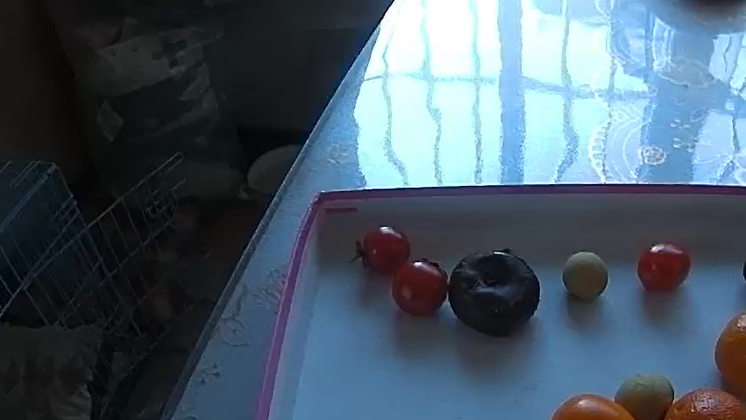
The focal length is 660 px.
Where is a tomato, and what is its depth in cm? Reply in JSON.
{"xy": [421, 284], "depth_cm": 32.5}
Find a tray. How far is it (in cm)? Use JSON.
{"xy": [387, 415], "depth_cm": 29.5}
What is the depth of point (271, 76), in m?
1.506
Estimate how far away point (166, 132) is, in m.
1.447
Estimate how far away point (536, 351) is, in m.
0.317
